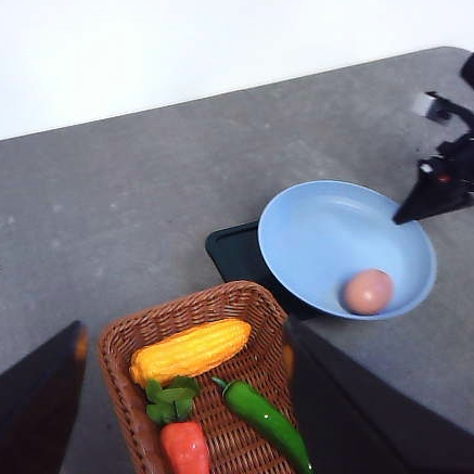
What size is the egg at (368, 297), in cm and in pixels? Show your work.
Real span ~ 5.2 cm
Opposite edges: (368, 269), (368, 314)
Apparent span = 314 - 269 = 45 px
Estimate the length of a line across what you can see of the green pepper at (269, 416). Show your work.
Real span ~ 2.8 cm
Opposite edges: (257, 430), (277, 409)
Apparent span = sqrt((277 - 257)**2 + (430 - 409)**2) = 29 px
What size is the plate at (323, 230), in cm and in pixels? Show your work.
Real span ~ 20.9 cm
Opposite edges: (265, 209), (429, 291)
Apparent span = sqrt((429 - 265)**2 + (291 - 209)**2) = 183 px
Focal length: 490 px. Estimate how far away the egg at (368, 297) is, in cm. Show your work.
Depth = focal length * real span / apparent span = 490 * 5.2 / 45 = 56.6 cm
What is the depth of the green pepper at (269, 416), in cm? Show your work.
Depth = focal length * real span / apparent span = 490 * 2.8 / 29 = 47.3 cm
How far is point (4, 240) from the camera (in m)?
0.679
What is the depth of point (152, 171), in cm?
79.6
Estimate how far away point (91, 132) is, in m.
0.867
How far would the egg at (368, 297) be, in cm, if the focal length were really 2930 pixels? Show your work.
Depth = focal length * real span / apparent span = 2930 * 5.2 / 45 = 338.6 cm
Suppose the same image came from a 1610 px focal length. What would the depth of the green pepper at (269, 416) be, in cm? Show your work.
Depth = focal length * real span / apparent span = 1610 * 2.8 / 29 = 155.4 cm
